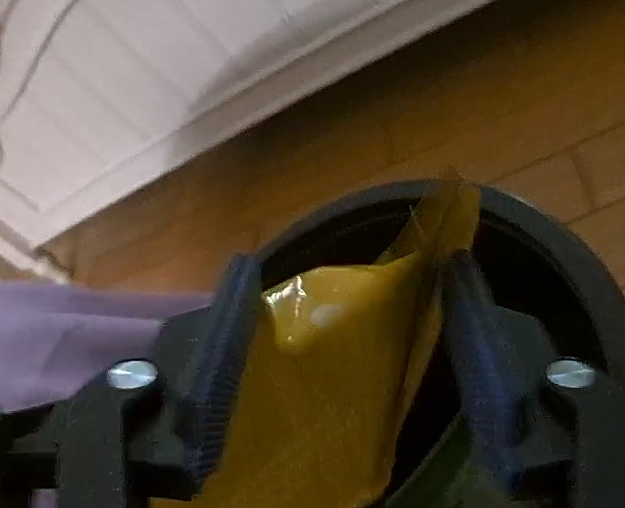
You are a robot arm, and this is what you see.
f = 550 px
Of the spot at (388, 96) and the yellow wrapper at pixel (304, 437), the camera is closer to the yellow wrapper at pixel (304, 437).
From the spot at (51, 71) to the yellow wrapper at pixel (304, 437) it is 100.1 centimeters.
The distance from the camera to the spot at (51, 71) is 91.2 centimeters.
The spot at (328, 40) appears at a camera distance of 87.3 centimeters.
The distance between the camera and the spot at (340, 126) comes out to 110.1 centimeters.
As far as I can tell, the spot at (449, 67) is 99.4 centimeters from the camera.
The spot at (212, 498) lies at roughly 11.4 centimeters from the camera.
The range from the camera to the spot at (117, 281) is 132.2 centimeters.
